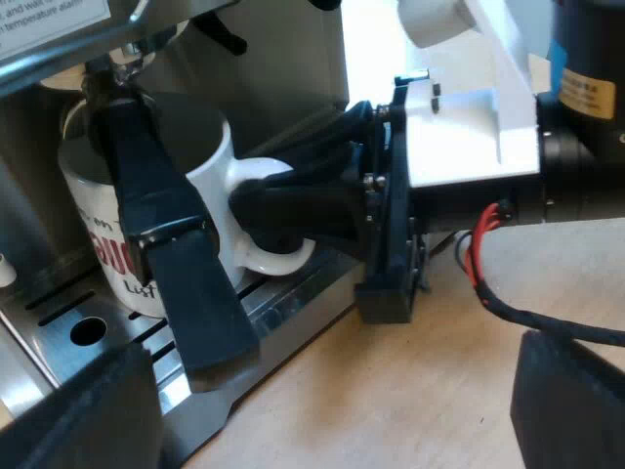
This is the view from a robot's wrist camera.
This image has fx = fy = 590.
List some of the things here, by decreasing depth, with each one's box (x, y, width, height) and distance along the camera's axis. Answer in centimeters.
- silver espresso machine: [0, 0, 361, 467]; 40.1 cm
- black portafilter: [85, 71, 175, 322]; 17.7 cm

